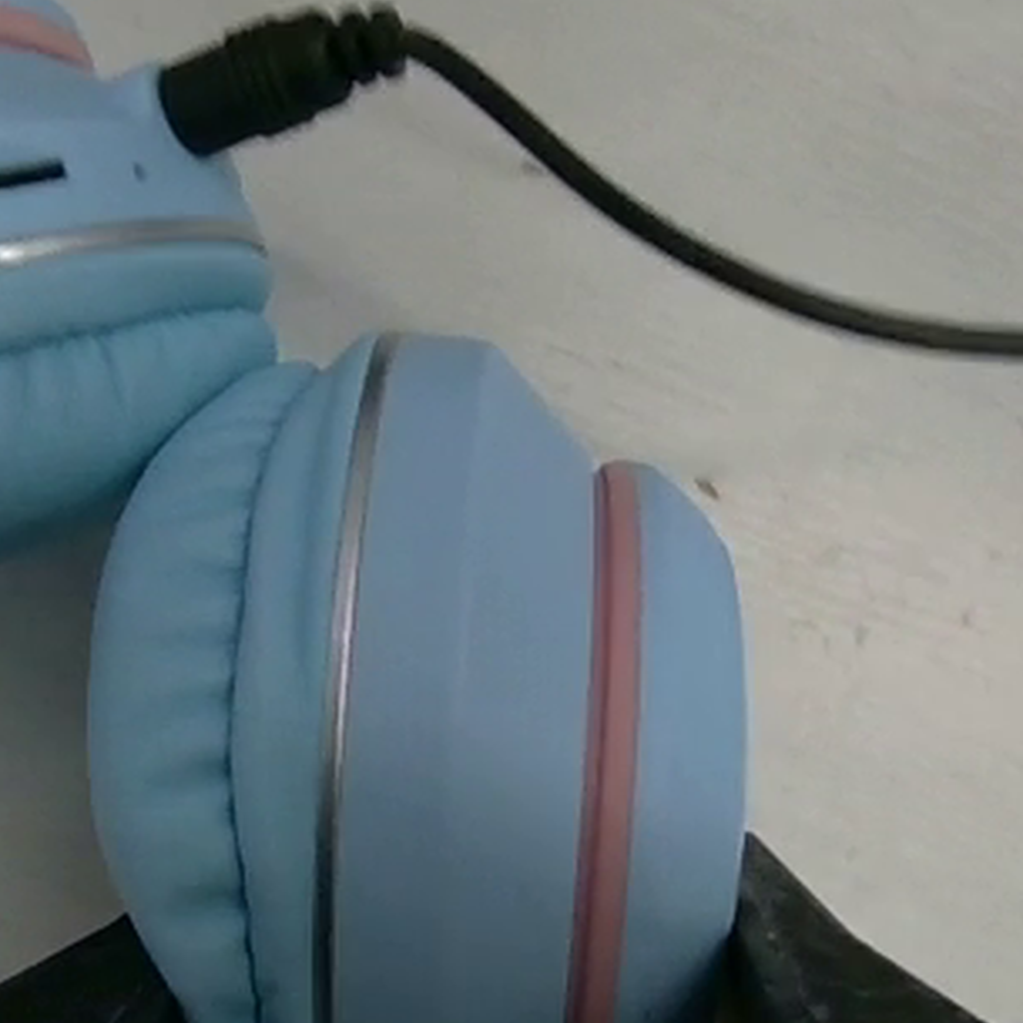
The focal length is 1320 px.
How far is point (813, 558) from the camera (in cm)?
17.9
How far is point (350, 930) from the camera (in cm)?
10.0
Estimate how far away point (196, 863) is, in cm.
10.0
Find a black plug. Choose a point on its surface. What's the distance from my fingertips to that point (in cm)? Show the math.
Where the fingertips would meet: pixel (501, 859), depth ≈ 14.9 cm
Black plug: pixel (273, 78), depth ≈ 10.7 cm
Forward = object depth - fingertip depth = 10.7 - 14.9 = -4.2 cm
Right of the fingertips ≈ -1.7 cm
Down from the fingertips ≈ -6.8 cm
Straight-line distance = √(forward² + right² + down²) = √((-4.2)² + (-1.7)² + (-6.8)²) = 8.2 cm
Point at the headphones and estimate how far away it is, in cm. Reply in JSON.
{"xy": [457, 799], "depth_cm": 10.0}
